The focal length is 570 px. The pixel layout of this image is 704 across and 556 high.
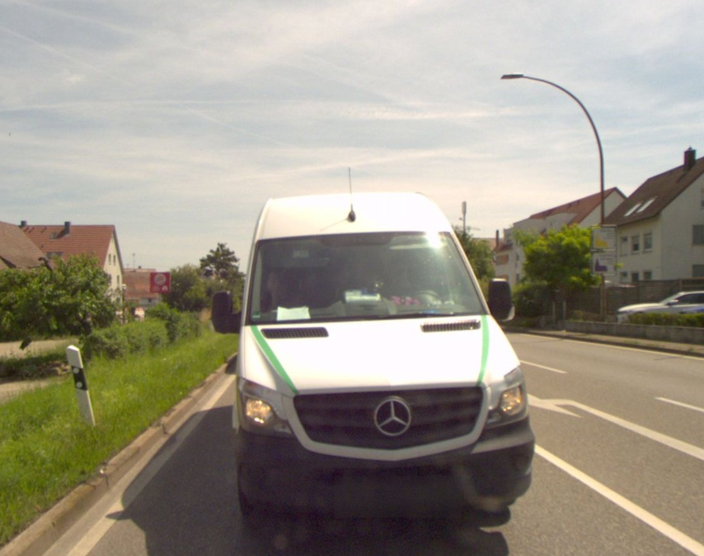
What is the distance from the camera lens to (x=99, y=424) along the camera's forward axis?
21.4 feet

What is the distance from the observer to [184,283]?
45963mm

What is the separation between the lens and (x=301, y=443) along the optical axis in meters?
3.27

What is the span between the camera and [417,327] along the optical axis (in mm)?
4255

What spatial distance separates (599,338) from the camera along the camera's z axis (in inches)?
806

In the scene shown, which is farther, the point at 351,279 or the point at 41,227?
the point at 41,227

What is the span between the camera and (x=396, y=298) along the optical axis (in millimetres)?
5260

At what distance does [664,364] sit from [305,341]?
1213cm

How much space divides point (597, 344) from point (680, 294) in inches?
442

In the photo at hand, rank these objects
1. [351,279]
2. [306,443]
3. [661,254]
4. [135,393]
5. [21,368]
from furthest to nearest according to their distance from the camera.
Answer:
[661,254], [21,368], [135,393], [351,279], [306,443]

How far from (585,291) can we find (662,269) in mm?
21001

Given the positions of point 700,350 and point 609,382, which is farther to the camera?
point 700,350

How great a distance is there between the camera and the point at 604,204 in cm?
6544

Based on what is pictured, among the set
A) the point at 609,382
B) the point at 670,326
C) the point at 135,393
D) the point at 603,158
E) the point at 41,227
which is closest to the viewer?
the point at 135,393

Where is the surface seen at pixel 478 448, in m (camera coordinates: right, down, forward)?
(0.69, 0.97, 3.29)

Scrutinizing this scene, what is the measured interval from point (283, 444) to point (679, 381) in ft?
33.4

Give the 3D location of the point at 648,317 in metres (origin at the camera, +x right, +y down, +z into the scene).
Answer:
(9.17, 1.32, 19.08)

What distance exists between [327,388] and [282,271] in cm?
153

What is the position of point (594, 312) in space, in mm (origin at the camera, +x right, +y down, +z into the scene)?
(10645, 1615, 26946)

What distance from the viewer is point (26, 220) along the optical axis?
69.5 m

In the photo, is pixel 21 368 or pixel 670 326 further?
pixel 670 326

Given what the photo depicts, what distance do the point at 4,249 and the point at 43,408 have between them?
4850 centimetres

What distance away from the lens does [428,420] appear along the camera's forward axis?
10.8 feet
